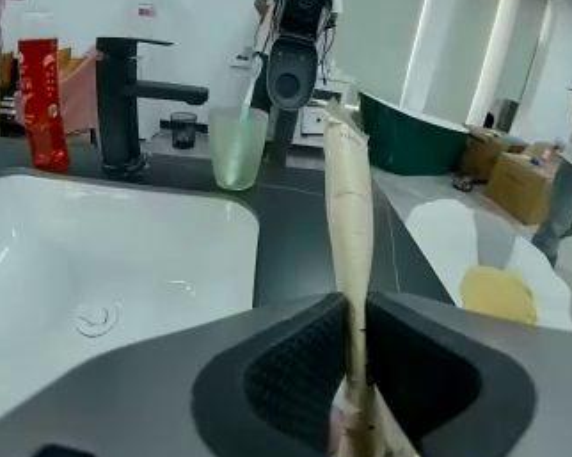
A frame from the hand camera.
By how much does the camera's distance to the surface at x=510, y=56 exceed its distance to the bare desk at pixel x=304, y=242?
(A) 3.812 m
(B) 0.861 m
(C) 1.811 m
(C) 1.811 m
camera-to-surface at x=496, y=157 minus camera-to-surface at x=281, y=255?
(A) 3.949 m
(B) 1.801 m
(B) 1.801 m
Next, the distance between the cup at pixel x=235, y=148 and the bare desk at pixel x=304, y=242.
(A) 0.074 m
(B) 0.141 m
(B) 0.141 m
